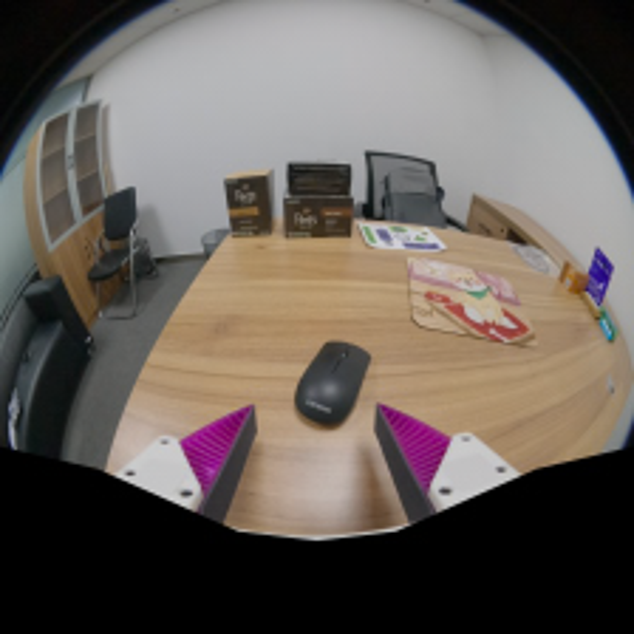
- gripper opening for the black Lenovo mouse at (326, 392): 5.4 centimetres
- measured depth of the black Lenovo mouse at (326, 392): 22.7 centimetres
